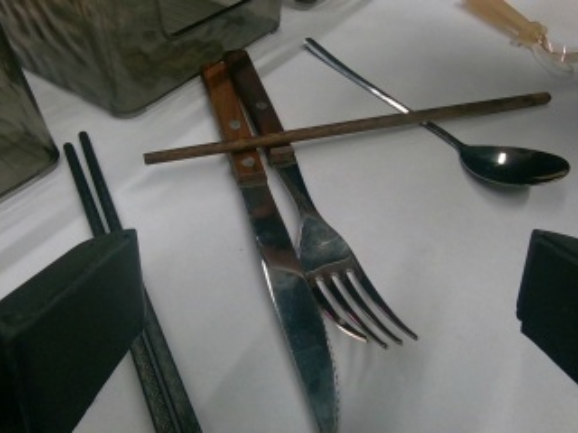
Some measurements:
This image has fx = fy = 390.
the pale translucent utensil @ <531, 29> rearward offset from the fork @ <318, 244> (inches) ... 6.0
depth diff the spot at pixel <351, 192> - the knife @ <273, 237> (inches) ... 1.1
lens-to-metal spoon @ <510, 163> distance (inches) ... 7.6
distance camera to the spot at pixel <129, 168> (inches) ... 7.3
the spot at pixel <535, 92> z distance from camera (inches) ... 9.9
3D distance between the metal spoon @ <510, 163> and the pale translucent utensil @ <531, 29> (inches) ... 7.7
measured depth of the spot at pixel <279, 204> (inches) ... 7.0
